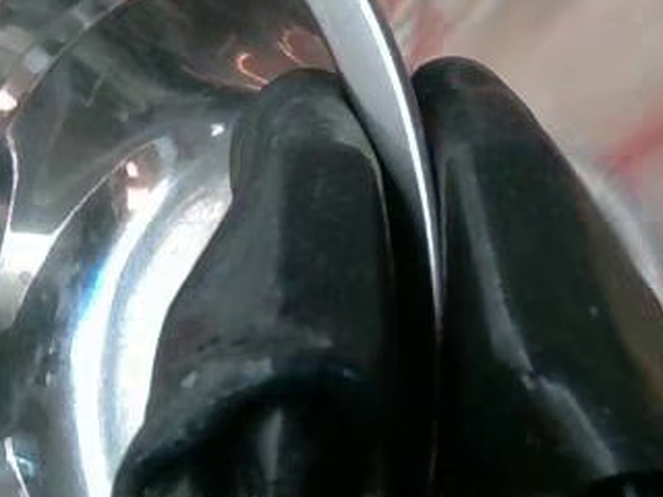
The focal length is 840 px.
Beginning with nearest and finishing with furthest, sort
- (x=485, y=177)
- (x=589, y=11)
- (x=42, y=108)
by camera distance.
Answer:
(x=485, y=177)
(x=42, y=108)
(x=589, y=11)

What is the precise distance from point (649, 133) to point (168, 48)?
155 mm

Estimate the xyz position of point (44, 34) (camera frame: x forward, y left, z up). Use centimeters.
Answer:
(15.2, 5.1, 3.8)

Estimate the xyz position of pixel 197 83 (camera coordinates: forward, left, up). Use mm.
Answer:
(147, 23, 29)

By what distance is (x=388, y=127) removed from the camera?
0.076 metres

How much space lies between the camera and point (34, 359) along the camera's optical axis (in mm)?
171

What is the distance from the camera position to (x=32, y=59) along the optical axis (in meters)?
0.156

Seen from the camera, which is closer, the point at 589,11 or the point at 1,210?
the point at 1,210

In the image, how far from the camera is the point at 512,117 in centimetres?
7.6

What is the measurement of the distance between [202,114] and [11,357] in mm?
65

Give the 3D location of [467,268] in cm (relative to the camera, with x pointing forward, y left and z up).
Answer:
(6.4, -1.0, -0.1)

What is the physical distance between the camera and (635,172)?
0.234m

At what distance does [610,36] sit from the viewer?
0.289 m

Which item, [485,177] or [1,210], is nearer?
[485,177]

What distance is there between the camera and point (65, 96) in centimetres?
15.8

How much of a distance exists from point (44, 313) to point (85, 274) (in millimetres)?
12

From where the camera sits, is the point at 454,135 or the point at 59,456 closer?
the point at 454,135

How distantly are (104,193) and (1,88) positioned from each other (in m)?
0.027

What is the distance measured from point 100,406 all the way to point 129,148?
50mm

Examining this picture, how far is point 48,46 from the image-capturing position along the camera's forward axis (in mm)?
153

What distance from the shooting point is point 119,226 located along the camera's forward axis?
0.165m

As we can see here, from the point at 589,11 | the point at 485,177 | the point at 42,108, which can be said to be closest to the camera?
the point at 485,177
